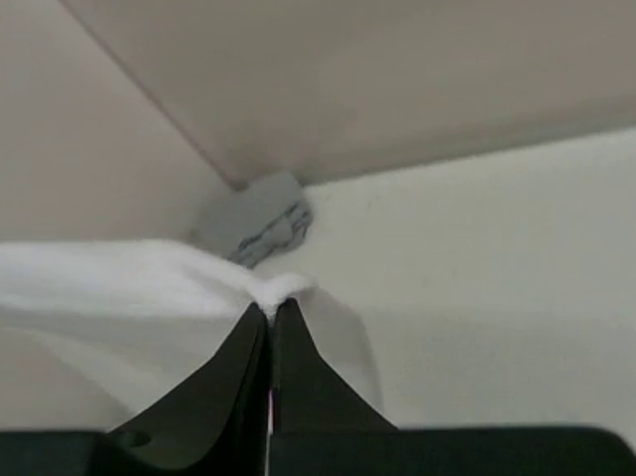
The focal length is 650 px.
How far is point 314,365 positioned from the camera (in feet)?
0.339

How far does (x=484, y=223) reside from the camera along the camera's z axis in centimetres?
81.2

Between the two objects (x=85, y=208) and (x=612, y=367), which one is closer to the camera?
(x=612, y=367)

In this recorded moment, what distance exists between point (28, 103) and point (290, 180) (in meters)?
0.409

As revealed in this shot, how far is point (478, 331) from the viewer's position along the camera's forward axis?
0.723 m

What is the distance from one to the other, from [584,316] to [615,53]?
322 mm

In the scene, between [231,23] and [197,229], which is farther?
[197,229]

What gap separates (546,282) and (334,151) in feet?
1.524

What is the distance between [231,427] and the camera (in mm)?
80

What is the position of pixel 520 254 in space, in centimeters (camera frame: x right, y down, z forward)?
(23.4, 1.9, 75.3)

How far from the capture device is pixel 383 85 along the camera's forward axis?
92.0 centimetres

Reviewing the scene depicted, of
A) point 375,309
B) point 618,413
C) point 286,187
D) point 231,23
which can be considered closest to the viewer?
point 618,413

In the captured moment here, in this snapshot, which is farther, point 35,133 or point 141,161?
point 141,161

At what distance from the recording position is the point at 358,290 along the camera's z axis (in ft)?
2.825

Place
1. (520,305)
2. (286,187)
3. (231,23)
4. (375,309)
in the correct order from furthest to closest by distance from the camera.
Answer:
(286,187) → (231,23) → (375,309) → (520,305)

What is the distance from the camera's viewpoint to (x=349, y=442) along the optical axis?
3.4 cm

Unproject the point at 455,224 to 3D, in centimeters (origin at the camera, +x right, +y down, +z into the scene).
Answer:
(17.6, -1.7, 83.6)

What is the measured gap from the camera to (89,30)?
3.326 feet

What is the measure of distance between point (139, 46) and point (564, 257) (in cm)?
71.2

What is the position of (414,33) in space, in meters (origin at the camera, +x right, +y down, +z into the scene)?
(0.124, -0.263, 0.828)

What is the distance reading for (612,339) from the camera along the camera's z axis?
0.635m

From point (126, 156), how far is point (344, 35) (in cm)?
42.6

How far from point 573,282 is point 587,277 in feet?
0.051
